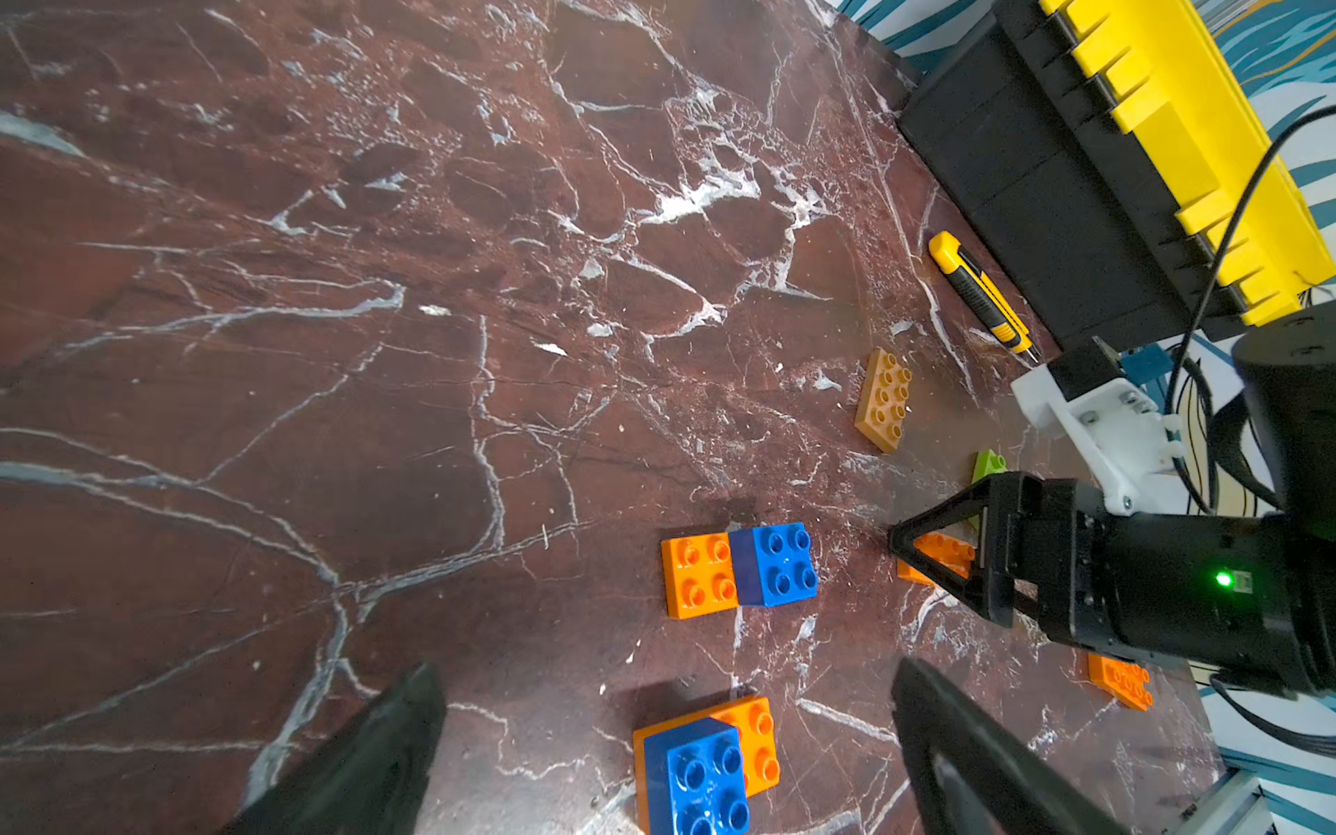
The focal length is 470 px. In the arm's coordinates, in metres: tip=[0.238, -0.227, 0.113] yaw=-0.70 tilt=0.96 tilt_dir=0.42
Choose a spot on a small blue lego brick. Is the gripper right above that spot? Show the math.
Small blue lego brick: pixel (772, 552)
Where the gripper would land: (524, 645)
Offset right in the picture ≈ 0.095 m
Offset up in the picture ≈ 0.034 m
Picture right, in the arm's axes = (cos(yaw), sin(yaw)) = (cos(-0.70), sin(-0.70)) = (0.765, -0.644)
Picture up, in the arm's axes = (-sin(yaw), cos(yaw)) = (0.644, 0.765)
Move = offset right · picture right + offset up · picture up = 0.095 · (0.765, -0.644) + 0.034 · (0.644, 0.765) = (0.095, -0.035) m
Goal = tip + move = (0.238, -0.227) + (0.095, -0.035) = (0.333, -0.262) m
Distance to move = √(0.095² + (-0.035)²) = 0.101 m
Lined up (within 0.02 m)? 0.101 ≥ 0.02, so no
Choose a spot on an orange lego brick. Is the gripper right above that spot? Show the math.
Orange lego brick: pixel (698, 558)
Where the gripper would land: (524, 645)
Offset right in the picture ≈ 0.069 m
Offset up in the picture ≈ 0.032 m
Picture right, in the arm's axes = (cos(yaw), sin(yaw)) = (cos(-0.70), sin(-0.70)) = (0.765, -0.644)
Picture up, in the arm's axes = (-sin(yaw), cos(yaw)) = (0.644, 0.765)
Move = offset right · picture right + offset up · picture up = 0.069 · (0.765, -0.644) + 0.032 · (0.644, 0.765) = (0.073, -0.020) m
Goal = tip + move = (0.238, -0.227) + (0.073, -0.020) = (0.311, -0.247) m
Distance to move = √(0.073² + (-0.020)²) = 0.076 m
Lined up (within 0.02 m)? 0.076 ≥ 0.02, so no
